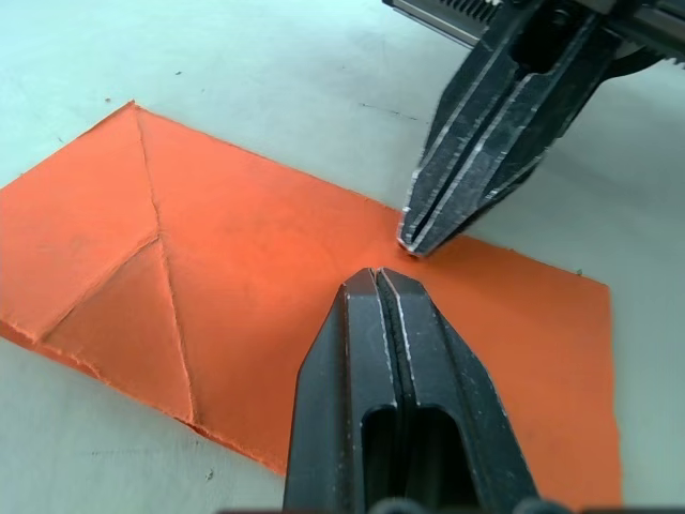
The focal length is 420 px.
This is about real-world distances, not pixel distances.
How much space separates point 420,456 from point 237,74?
0.14 m

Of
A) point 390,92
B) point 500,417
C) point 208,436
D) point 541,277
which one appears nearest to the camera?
point 500,417

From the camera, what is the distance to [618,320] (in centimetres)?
11.0

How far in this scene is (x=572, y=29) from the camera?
0.320 feet

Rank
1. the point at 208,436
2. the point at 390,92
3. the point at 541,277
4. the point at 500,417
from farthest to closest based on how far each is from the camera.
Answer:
1. the point at 390,92
2. the point at 541,277
3. the point at 208,436
4. the point at 500,417

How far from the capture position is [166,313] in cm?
9.2

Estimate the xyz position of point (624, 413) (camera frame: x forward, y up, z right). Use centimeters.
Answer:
(9.5, -3.6, 6.5)

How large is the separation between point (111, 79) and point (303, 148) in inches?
2.84

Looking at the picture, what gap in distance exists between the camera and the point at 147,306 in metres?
0.09

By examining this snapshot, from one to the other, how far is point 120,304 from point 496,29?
108 millimetres

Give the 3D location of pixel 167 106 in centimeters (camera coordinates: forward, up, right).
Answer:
(13.5, 4.8, -5.7)

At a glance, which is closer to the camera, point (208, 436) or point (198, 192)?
point (208, 436)

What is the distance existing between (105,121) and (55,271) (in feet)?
0.19

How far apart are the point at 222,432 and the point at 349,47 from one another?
148mm

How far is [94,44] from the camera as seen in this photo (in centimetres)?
15.5

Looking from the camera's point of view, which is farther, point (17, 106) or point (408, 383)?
point (17, 106)

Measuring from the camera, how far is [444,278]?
4.31 inches

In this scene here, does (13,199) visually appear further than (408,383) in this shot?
Yes

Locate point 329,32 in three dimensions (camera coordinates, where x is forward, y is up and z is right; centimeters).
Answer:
(17.3, 9.3, -0.6)

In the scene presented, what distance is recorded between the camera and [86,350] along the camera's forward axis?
0.09 metres

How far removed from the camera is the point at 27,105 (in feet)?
0.42

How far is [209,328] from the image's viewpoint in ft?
0.30

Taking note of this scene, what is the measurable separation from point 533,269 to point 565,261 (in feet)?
0.04
